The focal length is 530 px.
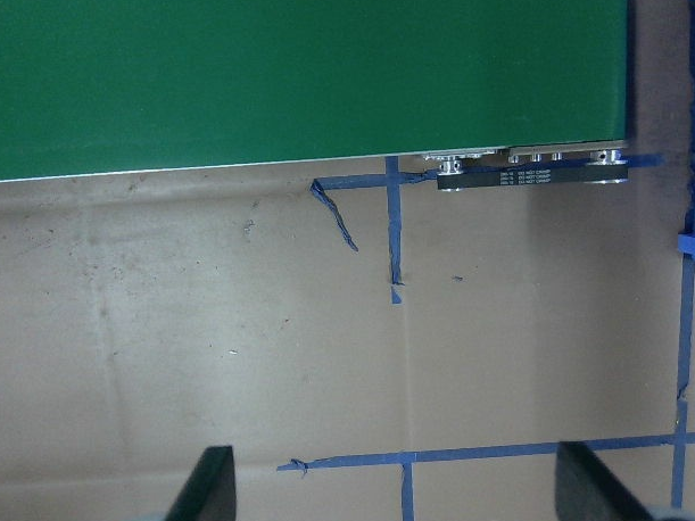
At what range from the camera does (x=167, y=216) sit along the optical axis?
0.427m

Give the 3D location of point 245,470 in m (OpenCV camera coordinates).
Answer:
(-0.090, 0.184, 0.462)

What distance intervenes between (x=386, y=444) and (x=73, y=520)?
0.290 m

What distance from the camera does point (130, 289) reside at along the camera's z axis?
0.438 metres

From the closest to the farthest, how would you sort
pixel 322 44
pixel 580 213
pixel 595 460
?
pixel 595 460 → pixel 322 44 → pixel 580 213

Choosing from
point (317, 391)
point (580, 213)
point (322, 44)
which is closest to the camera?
point (322, 44)

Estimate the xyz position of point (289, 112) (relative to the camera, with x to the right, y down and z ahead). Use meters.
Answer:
(-0.038, -0.097, 0.345)

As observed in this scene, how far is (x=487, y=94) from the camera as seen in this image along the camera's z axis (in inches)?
13.47

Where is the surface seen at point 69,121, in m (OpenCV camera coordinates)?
(-0.182, -0.091, 0.348)

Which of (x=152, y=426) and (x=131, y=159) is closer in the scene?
(x=131, y=159)

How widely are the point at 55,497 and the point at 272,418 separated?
0.211 m

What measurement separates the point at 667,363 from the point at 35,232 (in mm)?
534

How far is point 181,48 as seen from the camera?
0.341 meters

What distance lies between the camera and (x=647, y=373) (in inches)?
17.44

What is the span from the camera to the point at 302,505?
1.532ft

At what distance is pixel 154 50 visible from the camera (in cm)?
34.2

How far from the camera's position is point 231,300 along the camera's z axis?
1.437ft

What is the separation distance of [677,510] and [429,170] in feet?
1.232

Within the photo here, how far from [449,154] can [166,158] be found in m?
0.186

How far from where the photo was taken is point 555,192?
420 mm

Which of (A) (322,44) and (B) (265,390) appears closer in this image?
(A) (322,44)

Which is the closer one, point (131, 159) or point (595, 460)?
point (595, 460)

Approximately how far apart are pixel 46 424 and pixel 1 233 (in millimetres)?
168
